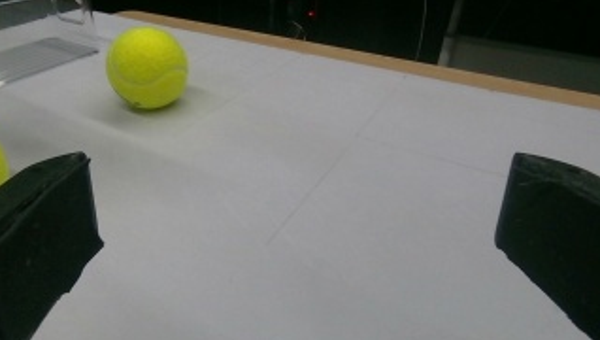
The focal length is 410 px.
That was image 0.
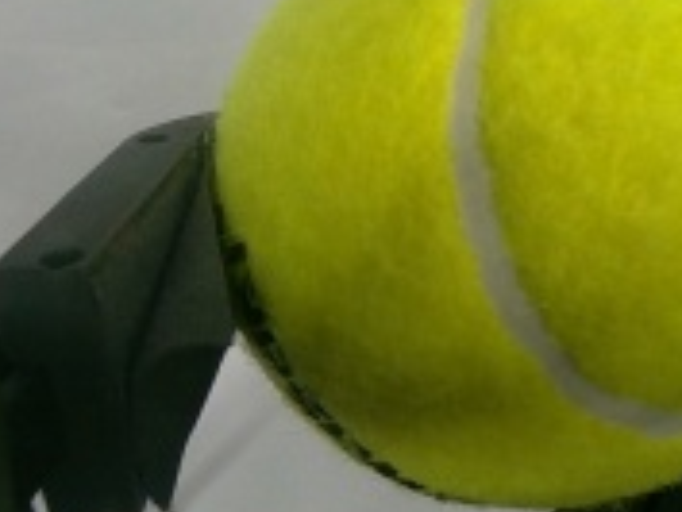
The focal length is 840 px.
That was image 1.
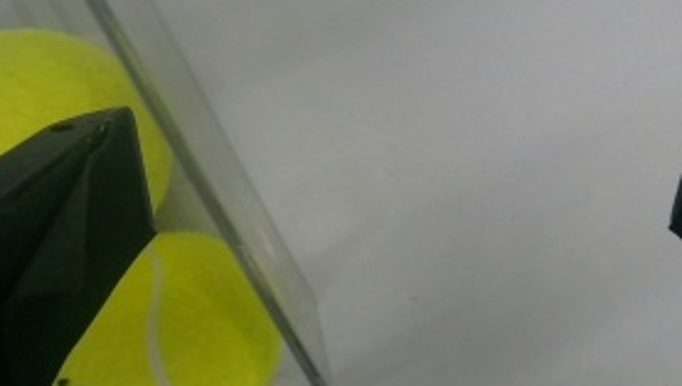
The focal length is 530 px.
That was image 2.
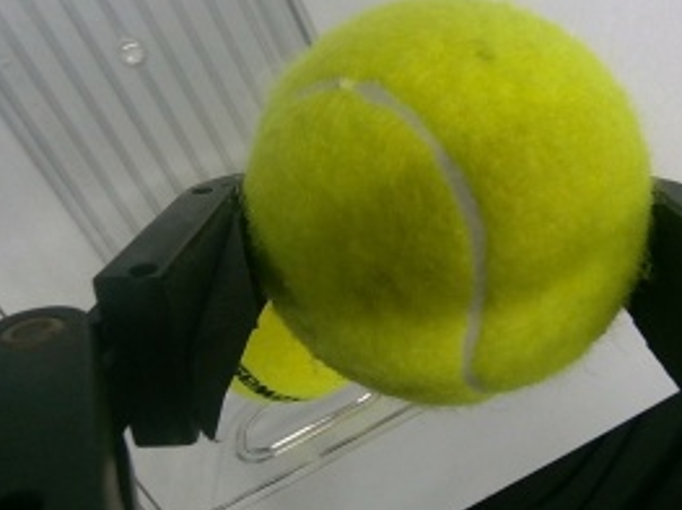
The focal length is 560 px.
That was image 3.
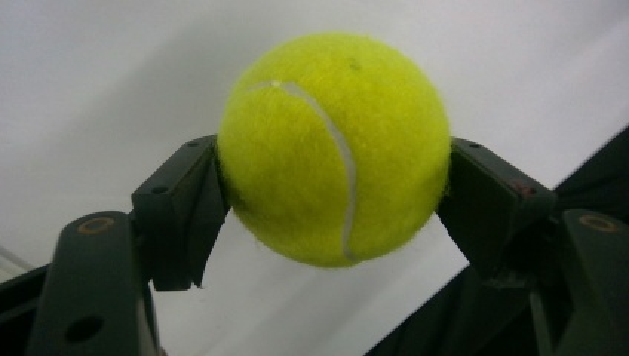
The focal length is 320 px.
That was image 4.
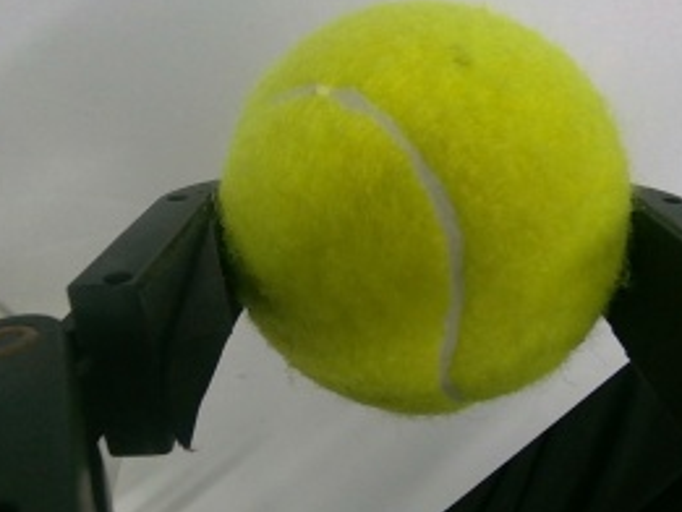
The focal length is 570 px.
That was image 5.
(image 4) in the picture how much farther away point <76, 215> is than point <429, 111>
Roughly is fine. 6 cm, approximately.
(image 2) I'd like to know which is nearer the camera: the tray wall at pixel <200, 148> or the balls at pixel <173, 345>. Should be the balls.
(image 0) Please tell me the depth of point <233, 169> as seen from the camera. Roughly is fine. Roughly 27 cm from the viewpoint.
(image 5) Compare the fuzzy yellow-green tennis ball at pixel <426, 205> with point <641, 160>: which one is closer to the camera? The fuzzy yellow-green tennis ball at pixel <426, 205>, I think.
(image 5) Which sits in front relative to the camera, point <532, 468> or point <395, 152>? It looks like point <395, 152> is nearer.
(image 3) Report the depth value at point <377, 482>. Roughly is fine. Estimated at 27 cm.
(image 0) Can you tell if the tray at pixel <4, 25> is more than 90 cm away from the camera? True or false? False
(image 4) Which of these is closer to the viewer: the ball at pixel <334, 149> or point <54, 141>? Closer: the ball at pixel <334, 149>
